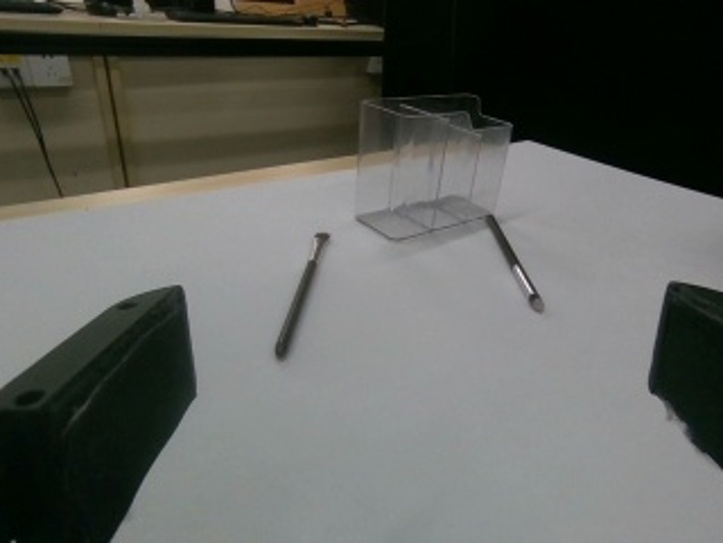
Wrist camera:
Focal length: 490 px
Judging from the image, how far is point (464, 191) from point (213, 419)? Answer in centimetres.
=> Estimated: 28.2 cm.
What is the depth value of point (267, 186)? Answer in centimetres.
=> Somewhere near 48.3 cm.
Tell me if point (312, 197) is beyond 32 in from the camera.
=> no
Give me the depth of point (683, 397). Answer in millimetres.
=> Estimated at 82 mm.
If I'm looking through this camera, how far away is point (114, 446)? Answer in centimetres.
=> I'd estimate 6.7 cm.
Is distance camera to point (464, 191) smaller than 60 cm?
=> yes
